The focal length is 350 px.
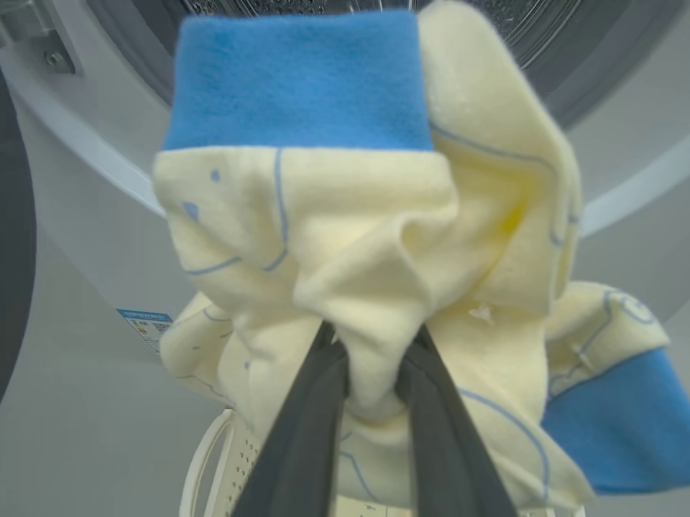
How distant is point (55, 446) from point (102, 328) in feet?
0.559

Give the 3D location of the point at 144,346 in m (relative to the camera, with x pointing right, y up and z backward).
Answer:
(-0.295, -0.130, -0.547)

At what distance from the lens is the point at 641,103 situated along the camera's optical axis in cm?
19.5

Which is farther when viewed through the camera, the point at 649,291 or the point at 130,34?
the point at 649,291

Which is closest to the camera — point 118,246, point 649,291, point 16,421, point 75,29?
point 75,29

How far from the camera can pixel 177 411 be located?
0.480 m

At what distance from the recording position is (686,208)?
0.733ft

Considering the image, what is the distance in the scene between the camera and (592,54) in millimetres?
192

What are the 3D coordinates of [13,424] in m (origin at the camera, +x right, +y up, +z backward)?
(-0.430, -0.216, -0.475)

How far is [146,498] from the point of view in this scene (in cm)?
41.4

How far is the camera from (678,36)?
0.550 ft

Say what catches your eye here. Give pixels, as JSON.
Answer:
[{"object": "clothes", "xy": [360, 230]}]

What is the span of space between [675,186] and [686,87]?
6.3 centimetres

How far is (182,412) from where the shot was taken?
478 mm

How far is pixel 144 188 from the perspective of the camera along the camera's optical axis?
30.5 cm

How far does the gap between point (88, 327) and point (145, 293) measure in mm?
236

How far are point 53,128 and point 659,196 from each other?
44.2cm
